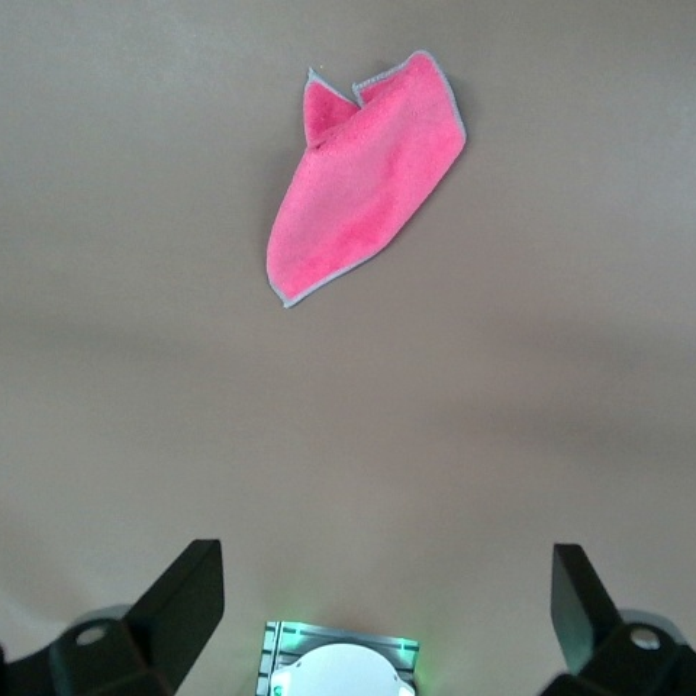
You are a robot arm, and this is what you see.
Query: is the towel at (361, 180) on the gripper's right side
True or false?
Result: False
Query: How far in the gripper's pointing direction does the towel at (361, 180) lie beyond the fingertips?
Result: Approximately 362 mm
